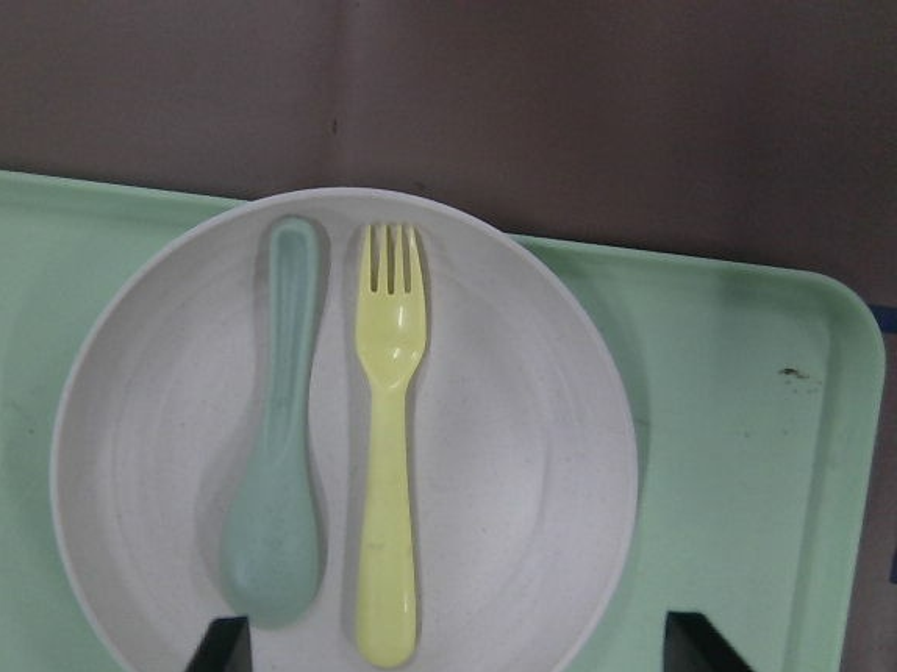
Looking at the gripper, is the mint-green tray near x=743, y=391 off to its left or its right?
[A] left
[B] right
[B] right
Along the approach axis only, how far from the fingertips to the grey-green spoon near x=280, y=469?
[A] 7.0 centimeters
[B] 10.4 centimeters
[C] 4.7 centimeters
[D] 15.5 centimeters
[B] 10.4 centimeters
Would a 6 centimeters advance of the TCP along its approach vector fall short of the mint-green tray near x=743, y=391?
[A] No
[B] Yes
[B] Yes
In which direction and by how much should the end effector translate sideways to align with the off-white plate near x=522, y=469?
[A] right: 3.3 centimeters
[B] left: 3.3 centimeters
[A] right: 3.3 centimeters
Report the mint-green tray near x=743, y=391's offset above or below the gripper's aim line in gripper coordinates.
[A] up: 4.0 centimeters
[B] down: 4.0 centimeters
[A] up: 4.0 centimeters
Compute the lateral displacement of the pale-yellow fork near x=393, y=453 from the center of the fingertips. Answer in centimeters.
Left: 1.6 centimeters.
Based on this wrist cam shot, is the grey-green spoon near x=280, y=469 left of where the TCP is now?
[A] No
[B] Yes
[B] Yes
